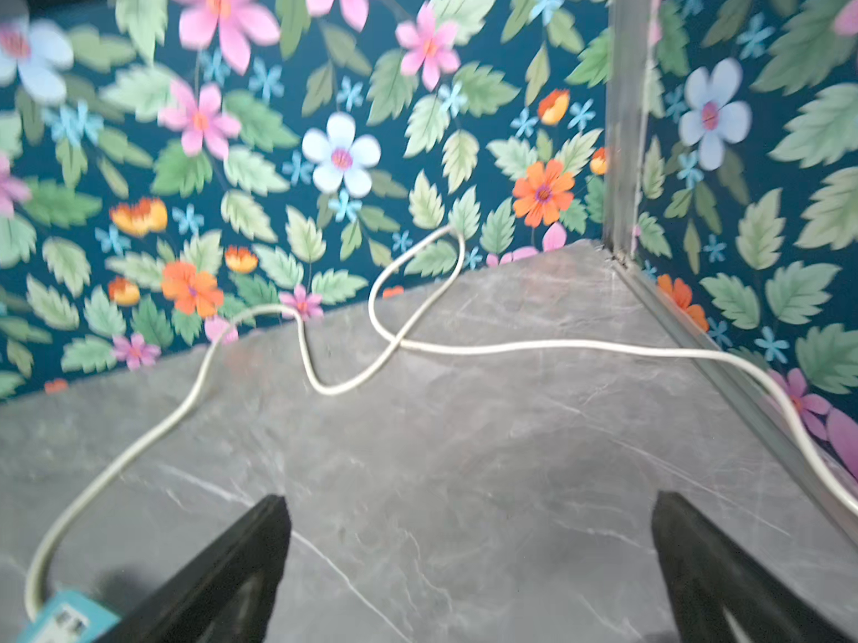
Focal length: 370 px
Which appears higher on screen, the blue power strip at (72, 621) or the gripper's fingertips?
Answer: the gripper's fingertips
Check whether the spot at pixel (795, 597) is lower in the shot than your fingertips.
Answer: yes
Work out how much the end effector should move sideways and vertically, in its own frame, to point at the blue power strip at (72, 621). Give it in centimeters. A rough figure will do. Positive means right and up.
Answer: (-27, -21)
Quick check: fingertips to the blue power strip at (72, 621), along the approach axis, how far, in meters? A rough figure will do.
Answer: 0.07
